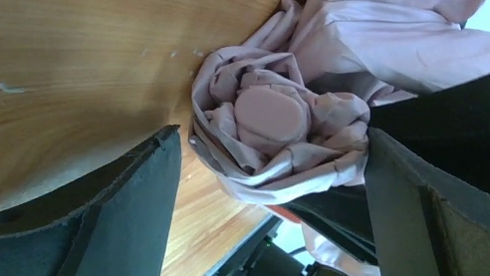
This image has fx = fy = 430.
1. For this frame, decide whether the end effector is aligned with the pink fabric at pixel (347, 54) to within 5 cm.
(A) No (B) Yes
B
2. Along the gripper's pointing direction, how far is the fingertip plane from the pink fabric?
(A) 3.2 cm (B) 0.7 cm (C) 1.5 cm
A
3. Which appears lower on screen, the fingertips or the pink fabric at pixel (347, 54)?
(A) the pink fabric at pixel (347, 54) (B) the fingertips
B
